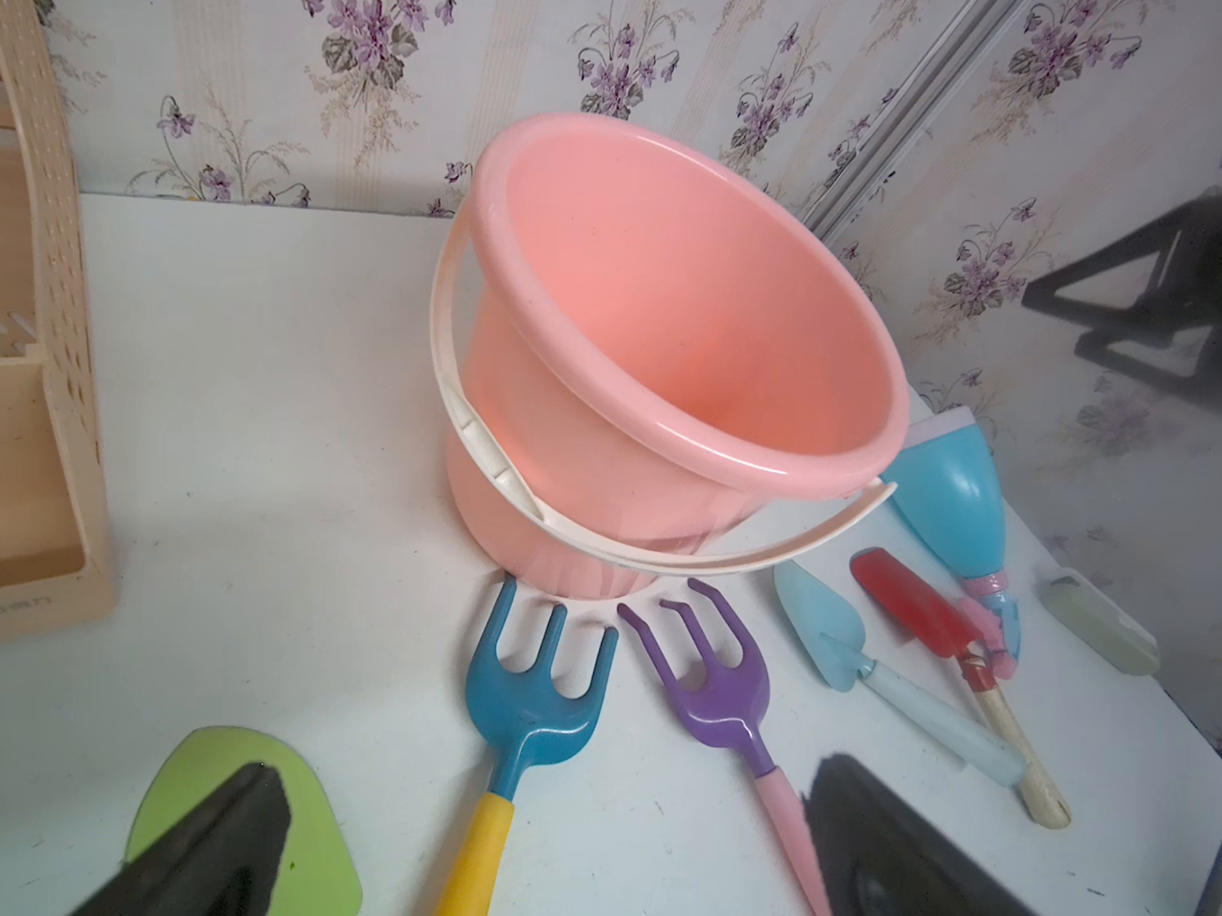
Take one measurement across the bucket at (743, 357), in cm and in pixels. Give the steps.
Real span ~ 22.2 cm
Edges: (438, 384), (866, 298)
Span in the image = sqrt((866 - 438)**2 + (384 - 298)**2) = 437 px
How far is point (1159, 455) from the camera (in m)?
0.59
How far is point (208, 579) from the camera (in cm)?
27.2
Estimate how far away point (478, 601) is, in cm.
31.9
